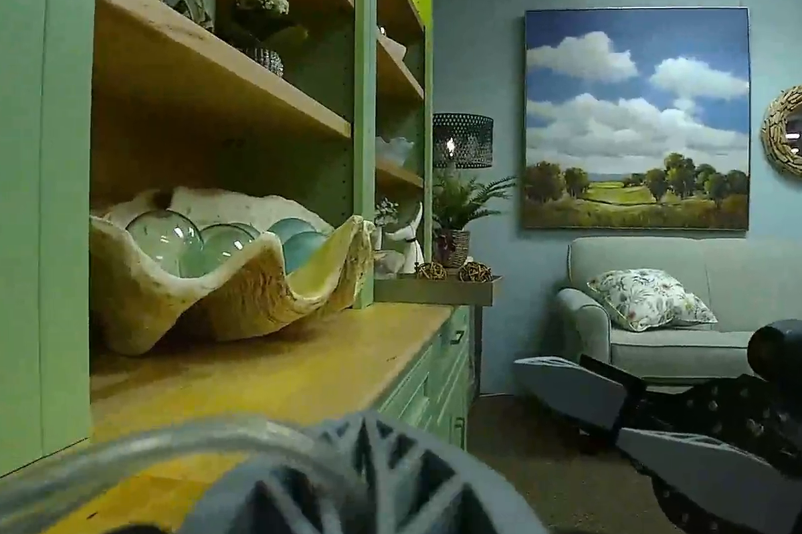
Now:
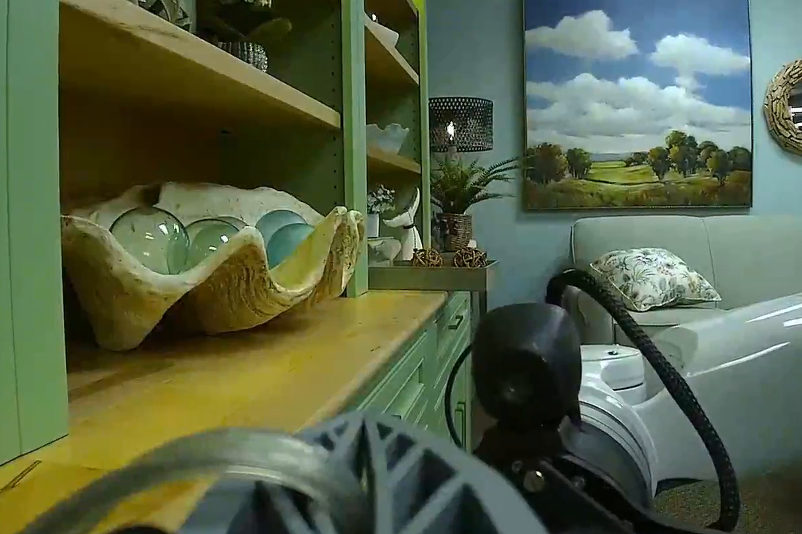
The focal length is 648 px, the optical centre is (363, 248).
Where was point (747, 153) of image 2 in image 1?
[744, 177]
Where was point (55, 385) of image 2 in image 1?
[78, 387]
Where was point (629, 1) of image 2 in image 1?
[630, 23]
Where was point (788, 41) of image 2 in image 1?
[787, 66]
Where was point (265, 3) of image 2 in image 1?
[283, 11]
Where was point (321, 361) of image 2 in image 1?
[336, 371]
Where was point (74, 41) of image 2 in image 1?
[104, 37]
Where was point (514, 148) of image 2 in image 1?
[512, 166]
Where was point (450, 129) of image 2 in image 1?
[450, 145]
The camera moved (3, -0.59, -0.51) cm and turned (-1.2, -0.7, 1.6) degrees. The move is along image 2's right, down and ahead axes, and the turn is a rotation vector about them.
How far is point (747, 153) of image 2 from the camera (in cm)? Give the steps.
Match in image 1: (744, 177)
Lens distortion: too large to triangulate
Depth by eye ~ 332.1 cm
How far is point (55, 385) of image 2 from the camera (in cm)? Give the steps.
Match in image 1: (78, 387)
Lens distortion: too large to triangulate
Depth by eye ~ 44.4 cm
